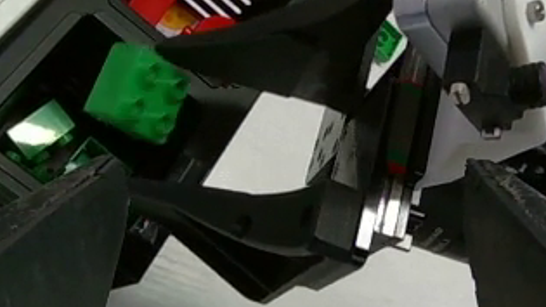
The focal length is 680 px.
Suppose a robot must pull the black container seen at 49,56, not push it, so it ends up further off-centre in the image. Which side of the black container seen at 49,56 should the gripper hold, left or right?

Left

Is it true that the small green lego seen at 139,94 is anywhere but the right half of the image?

Yes

